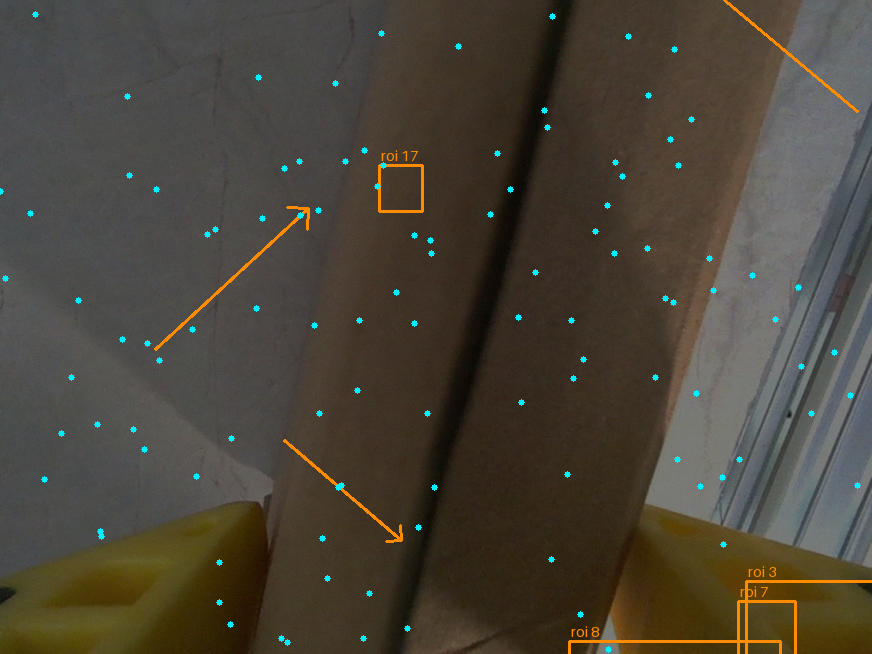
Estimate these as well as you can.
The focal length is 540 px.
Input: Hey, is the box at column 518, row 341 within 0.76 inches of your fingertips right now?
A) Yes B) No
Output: B)
